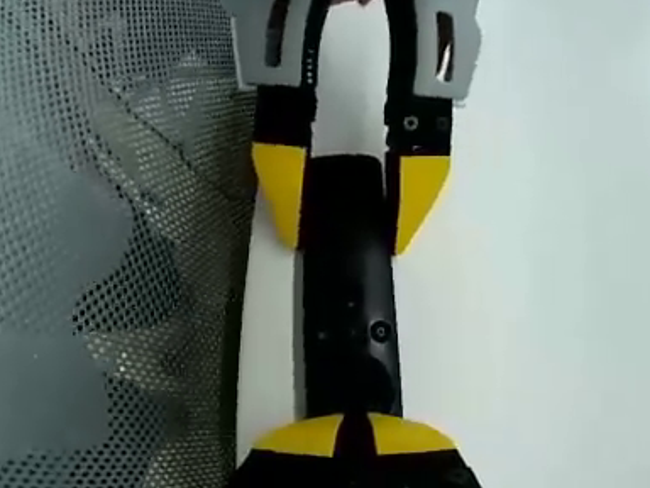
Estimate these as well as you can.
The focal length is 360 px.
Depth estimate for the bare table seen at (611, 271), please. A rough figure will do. 149 mm, roughly.
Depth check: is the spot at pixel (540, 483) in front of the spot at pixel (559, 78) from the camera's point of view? yes
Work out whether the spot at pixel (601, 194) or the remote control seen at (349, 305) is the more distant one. The spot at pixel (601, 194) is more distant.
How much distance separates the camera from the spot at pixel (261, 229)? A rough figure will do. The spot at pixel (261, 229) sits about 167 mm away.
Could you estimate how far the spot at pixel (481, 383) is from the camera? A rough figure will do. Close to 135 mm.
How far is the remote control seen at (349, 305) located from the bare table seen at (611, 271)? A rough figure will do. The distance is about 148 mm.
